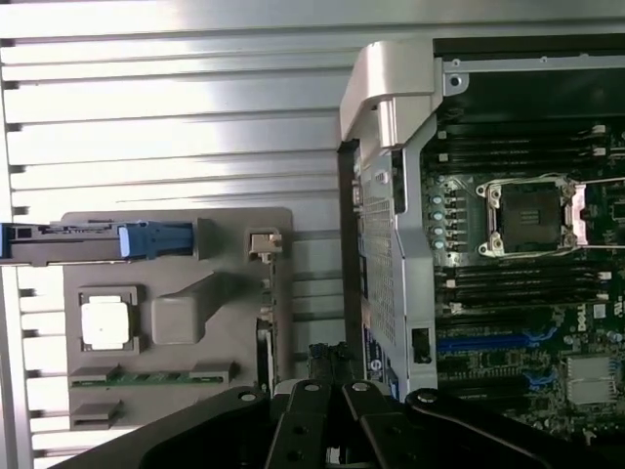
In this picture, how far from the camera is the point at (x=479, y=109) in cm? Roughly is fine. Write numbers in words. thirty-three centimetres
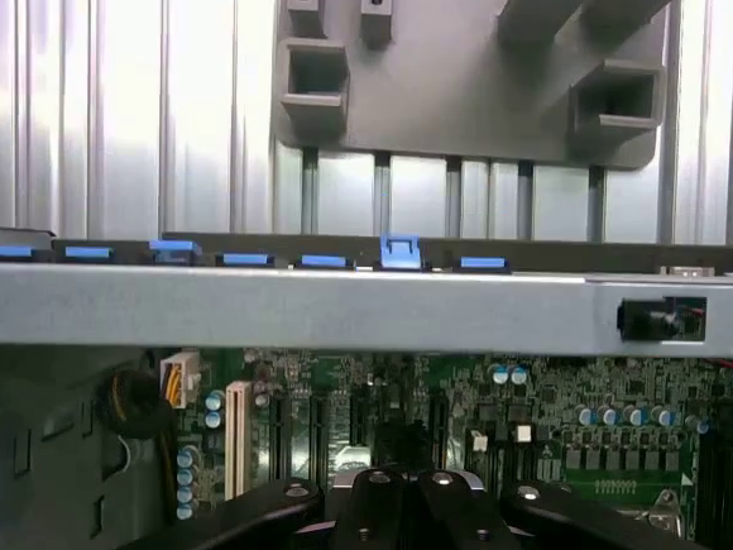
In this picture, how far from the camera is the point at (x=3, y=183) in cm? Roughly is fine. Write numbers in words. twenty-seven centimetres
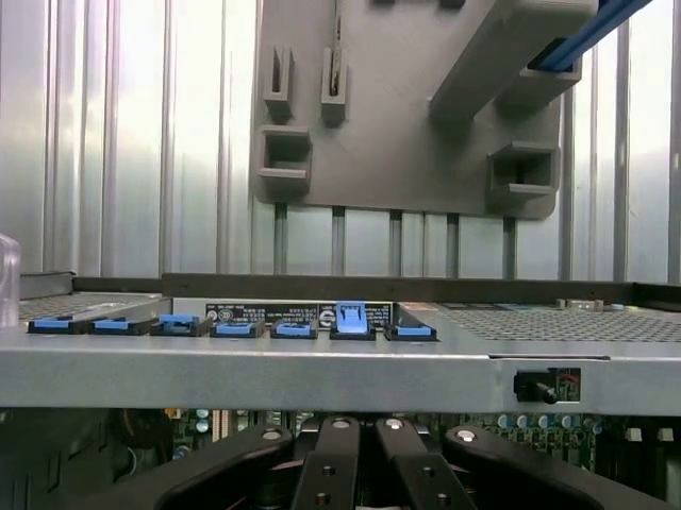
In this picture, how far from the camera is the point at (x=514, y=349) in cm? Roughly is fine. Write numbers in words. thirteen centimetres
